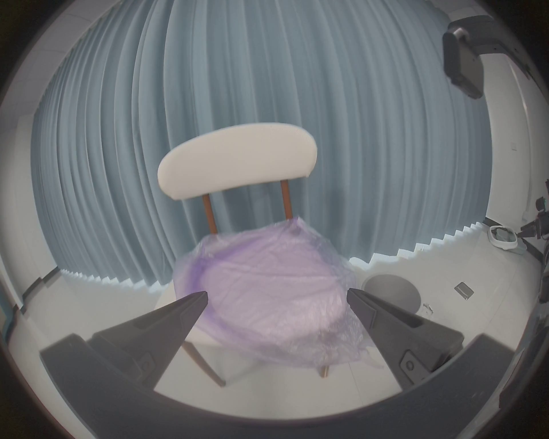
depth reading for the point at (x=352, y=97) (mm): 533
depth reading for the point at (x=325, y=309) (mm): 212
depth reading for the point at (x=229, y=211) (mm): 683
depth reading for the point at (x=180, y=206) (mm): 687
